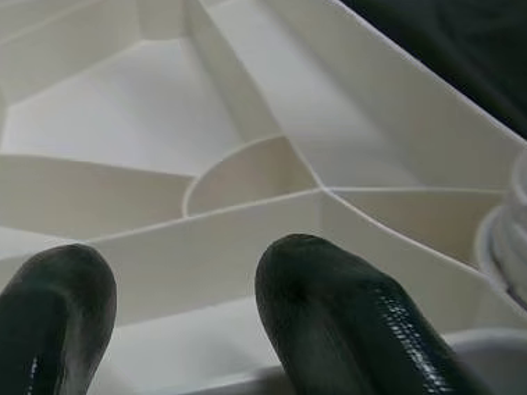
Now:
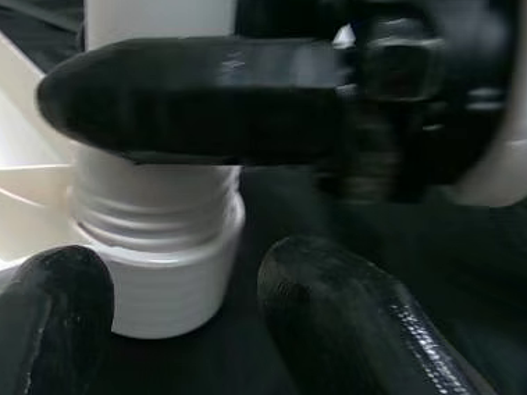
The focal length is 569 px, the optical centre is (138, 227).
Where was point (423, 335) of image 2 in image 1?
on the gripper
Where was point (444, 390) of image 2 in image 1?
on the gripper
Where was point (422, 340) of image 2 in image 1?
on the gripper
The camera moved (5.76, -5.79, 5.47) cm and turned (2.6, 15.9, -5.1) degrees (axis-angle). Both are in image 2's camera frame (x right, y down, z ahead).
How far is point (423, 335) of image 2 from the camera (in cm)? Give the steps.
Same point in image 1: it moves with the camera, so can't triangulate
Estimated depth ≈ 6.4 cm
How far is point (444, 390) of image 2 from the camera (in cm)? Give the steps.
Same point in image 1: it moves with the camera, so can't triangulate
Estimated depth ≈ 5.8 cm
